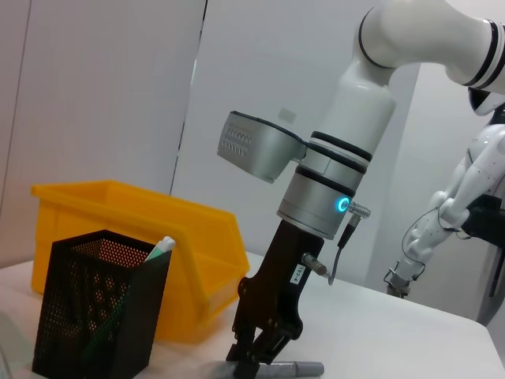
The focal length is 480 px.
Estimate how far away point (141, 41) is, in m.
0.739
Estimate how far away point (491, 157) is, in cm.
176.8
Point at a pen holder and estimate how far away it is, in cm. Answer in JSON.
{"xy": [102, 294], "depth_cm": 36.7}
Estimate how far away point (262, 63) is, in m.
0.874
